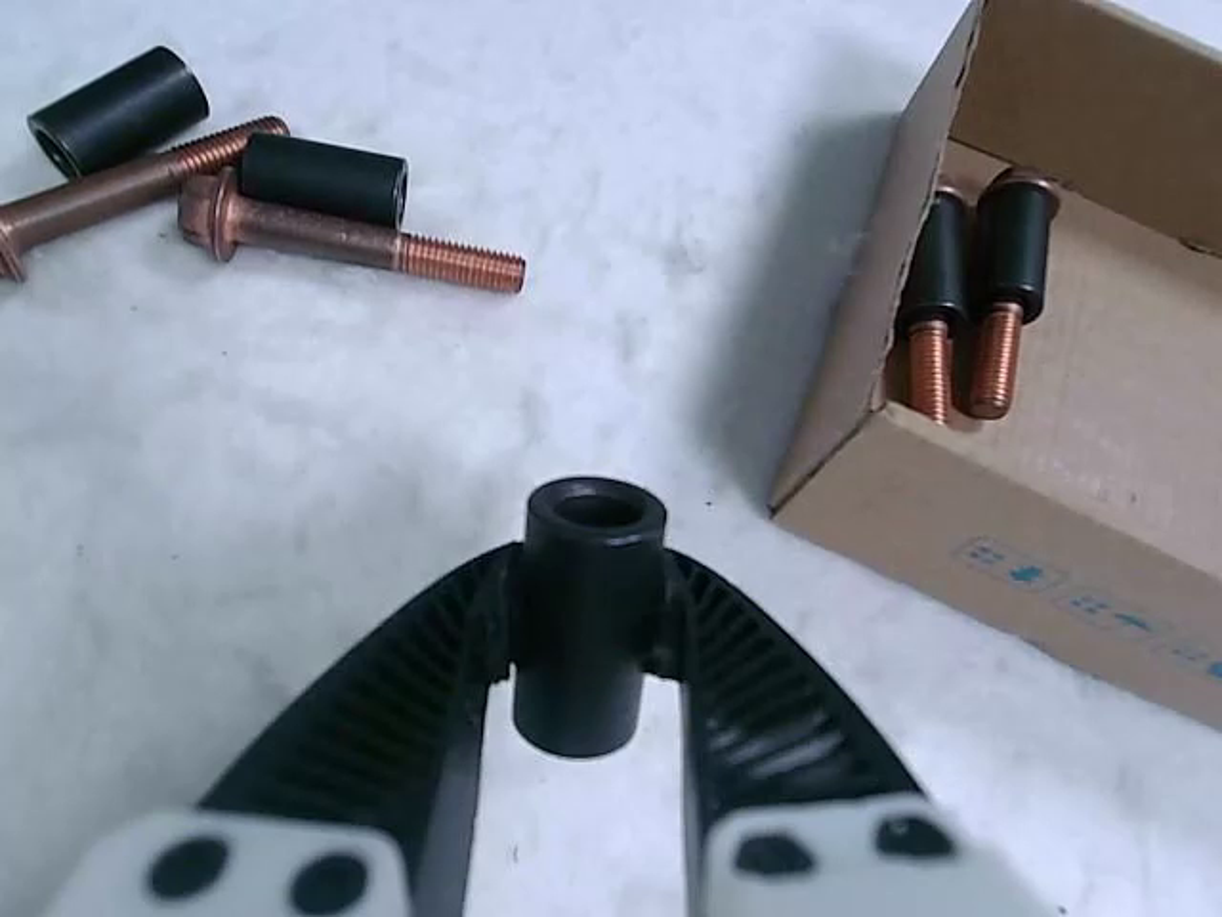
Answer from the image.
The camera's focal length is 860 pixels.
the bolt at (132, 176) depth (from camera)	18.5 centimetres
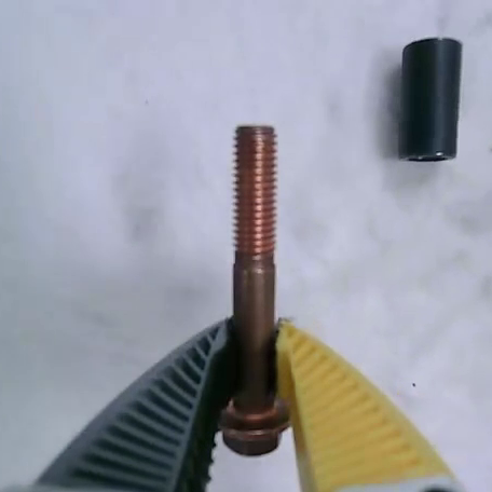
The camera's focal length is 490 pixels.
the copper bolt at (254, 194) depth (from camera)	10.9 centimetres
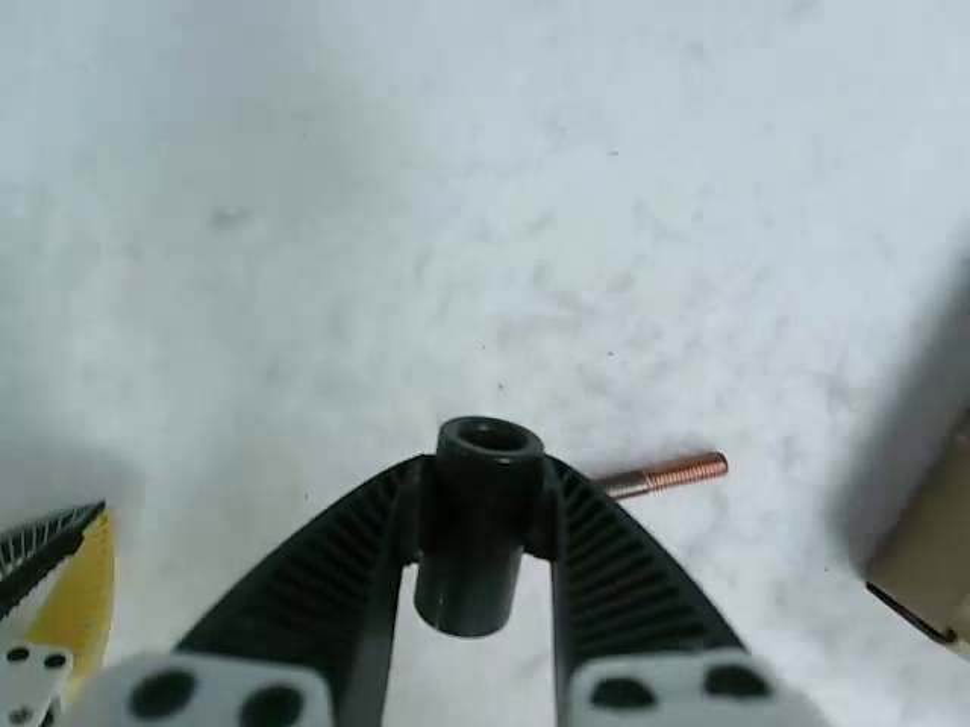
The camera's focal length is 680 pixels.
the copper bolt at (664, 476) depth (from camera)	24.0 centimetres
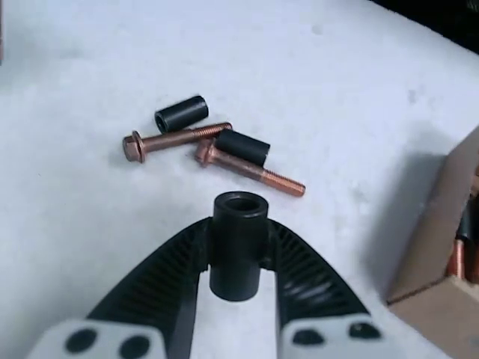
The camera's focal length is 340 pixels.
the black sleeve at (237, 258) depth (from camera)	11.9 centimetres
